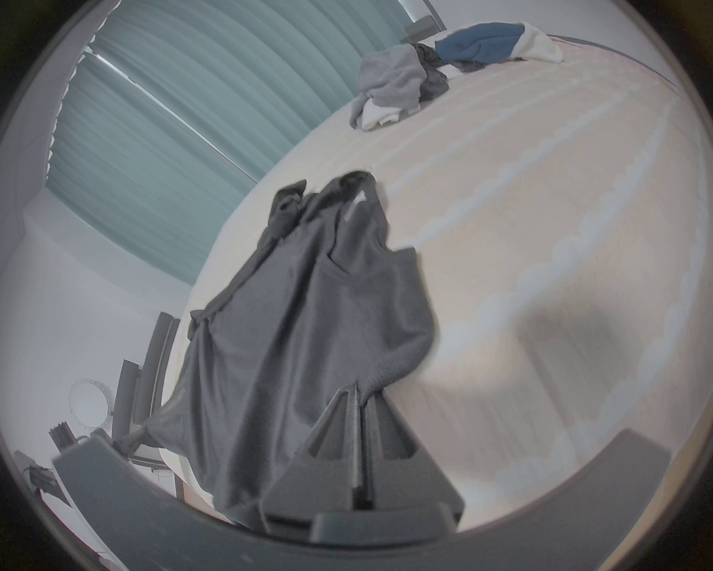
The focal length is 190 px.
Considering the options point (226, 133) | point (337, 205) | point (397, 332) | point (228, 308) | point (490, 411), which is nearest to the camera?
point (490, 411)

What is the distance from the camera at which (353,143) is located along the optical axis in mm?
332

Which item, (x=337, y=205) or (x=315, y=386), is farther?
(x=337, y=205)

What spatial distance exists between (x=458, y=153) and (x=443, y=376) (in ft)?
0.651

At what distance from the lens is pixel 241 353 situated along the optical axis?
205 millimetres

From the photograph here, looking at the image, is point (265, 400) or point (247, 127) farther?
point (247, 127)

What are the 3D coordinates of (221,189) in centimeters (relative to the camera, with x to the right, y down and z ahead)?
(-111.8, -80.3, 128.8)

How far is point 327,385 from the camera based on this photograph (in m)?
0.117

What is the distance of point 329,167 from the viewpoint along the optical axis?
336mm

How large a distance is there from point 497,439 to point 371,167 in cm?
29.1

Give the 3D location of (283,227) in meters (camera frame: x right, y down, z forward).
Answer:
(-0.101, -0.081, 0.251)

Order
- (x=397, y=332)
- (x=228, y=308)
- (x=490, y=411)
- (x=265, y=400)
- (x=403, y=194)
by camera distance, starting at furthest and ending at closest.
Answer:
(x=228, y=308)
(x=403, y=194)
(x=265, y=400)
(x=397, y=332)
(x=490, y=411)

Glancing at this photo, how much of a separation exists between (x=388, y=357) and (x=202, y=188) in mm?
1917

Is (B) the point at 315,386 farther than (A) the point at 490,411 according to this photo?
Yes

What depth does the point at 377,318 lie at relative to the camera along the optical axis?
0.391ft

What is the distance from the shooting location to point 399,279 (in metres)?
0.119

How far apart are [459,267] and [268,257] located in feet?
0.888

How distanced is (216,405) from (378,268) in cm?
25.8

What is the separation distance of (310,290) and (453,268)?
0.114 m

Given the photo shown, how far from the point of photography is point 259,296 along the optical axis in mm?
247

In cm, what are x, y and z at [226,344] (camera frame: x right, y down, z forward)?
(-19.8, 8.9, 25.3)

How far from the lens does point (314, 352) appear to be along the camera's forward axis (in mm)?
132

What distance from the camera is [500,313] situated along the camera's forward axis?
0.088 m
